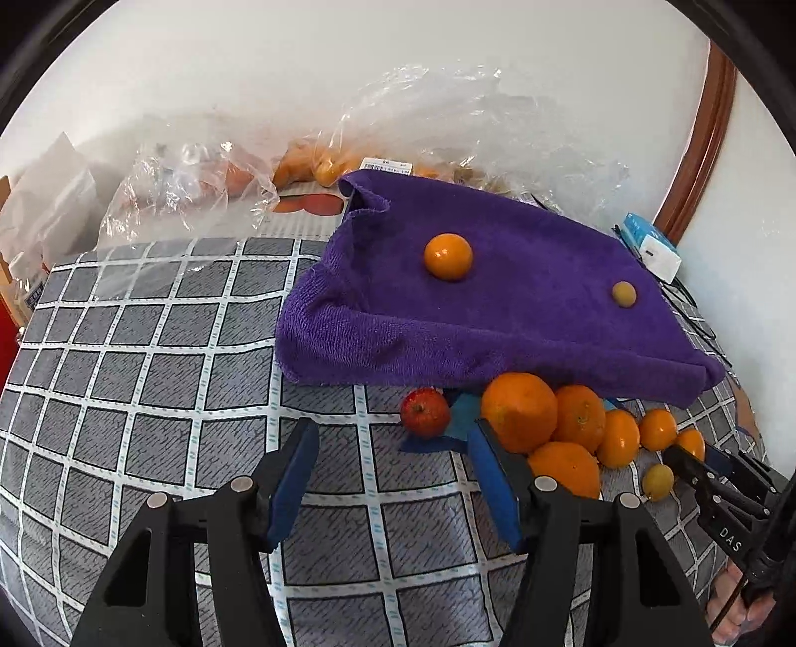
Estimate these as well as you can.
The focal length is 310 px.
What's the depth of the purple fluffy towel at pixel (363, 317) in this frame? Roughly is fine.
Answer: About 13 cm.
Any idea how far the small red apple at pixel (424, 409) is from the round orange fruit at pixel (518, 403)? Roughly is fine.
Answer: I get 4 cm.
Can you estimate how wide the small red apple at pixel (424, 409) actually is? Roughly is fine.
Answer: Close to 2 cm.
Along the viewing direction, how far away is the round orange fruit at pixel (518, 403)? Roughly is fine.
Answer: The round orange fruit at pixel (518, 403) sits about 13 cm away.
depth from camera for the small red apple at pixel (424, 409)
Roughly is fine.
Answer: It's roughly 13 cm from the lens.
